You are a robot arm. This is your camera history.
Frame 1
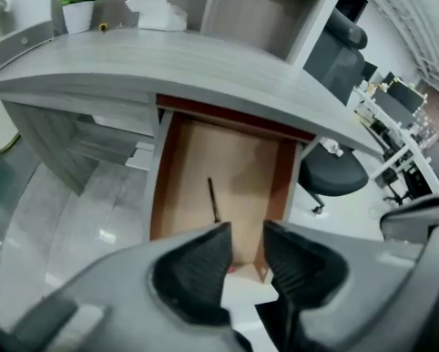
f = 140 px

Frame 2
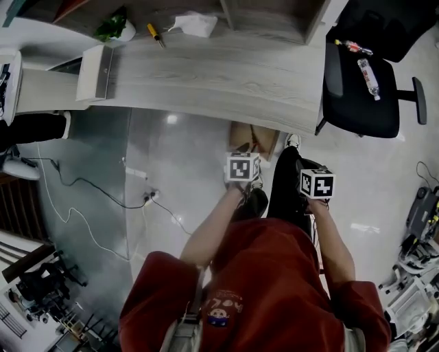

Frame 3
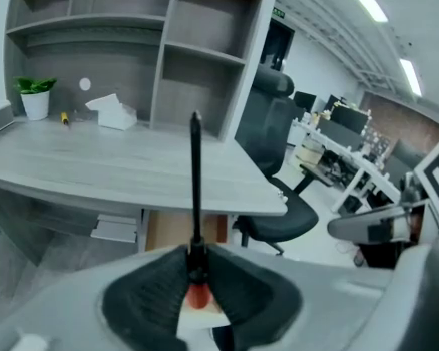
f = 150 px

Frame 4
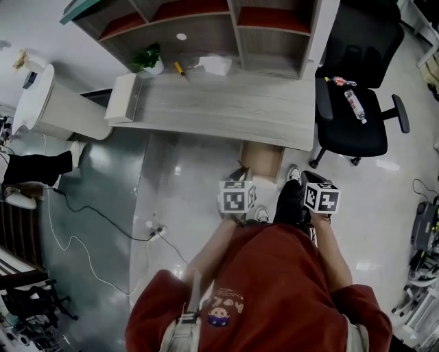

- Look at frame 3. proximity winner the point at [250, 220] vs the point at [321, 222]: point at [250, 220]
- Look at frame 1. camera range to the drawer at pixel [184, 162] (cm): 21.7
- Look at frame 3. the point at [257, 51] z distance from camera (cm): 48.7
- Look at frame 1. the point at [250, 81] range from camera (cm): 10.5
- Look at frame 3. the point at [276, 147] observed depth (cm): 101.7
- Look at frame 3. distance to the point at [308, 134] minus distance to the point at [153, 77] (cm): 223.2
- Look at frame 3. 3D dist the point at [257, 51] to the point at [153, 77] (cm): 40.7
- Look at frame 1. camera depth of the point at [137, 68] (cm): 8.1
